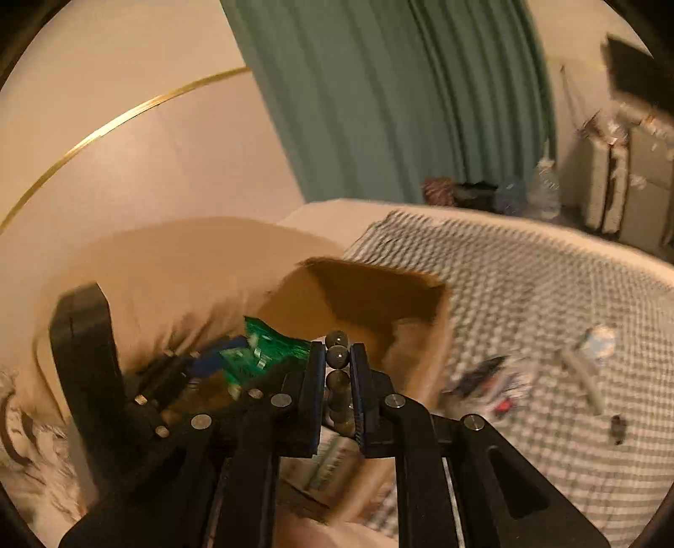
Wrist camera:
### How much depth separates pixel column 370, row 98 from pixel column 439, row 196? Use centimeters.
58.8 cm

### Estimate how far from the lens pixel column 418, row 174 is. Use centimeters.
146.1 cm

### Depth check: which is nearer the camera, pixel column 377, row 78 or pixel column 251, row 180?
pixel column 251, row 180

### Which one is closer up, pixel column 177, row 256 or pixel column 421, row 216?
pixel column 177, row 256

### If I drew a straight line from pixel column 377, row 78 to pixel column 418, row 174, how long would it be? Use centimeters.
65.3 cm

